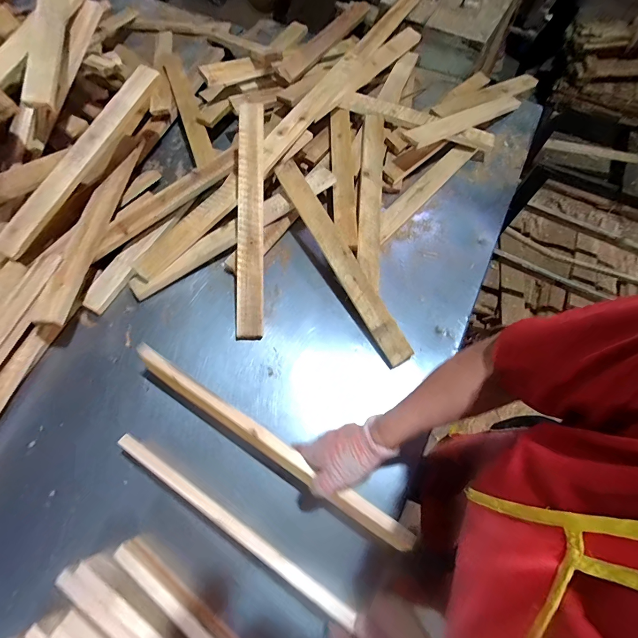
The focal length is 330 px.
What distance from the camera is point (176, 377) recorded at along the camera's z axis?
1.776 feet

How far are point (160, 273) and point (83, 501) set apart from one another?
0.418 meters

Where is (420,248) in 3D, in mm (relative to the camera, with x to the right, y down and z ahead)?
(243, -168, 798)

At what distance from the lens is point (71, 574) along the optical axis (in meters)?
0.443

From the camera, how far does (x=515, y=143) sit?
1002 mm

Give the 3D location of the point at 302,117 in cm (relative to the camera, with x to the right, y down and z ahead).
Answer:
(-4.0, -48.0, 79.6)

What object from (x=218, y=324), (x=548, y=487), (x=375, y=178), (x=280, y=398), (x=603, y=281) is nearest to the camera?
(x=548, y=487)

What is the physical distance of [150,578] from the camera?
1.469 feet

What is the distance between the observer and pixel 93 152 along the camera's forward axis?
2.262 feet

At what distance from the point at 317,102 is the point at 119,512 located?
0.962m

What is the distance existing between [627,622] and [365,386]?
483 mm

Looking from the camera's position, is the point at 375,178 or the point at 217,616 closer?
the point at 217,616

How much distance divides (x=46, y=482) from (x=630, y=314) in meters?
0.773

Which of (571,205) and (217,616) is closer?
(217,616)

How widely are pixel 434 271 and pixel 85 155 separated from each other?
0.783m

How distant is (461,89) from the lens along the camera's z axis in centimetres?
106.4

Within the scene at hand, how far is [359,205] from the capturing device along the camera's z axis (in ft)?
2.561

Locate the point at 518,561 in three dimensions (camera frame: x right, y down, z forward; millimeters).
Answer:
(132, 161, 221)

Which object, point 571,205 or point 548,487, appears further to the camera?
point 571,205

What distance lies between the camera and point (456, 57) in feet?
3.685

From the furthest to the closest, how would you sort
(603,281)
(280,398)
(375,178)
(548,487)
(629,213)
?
(629,213) > (603,281) > (375,178) > (280,398) > (548,487)

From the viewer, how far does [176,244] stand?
2.306 feet

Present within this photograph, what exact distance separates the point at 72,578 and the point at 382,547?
0.423 m
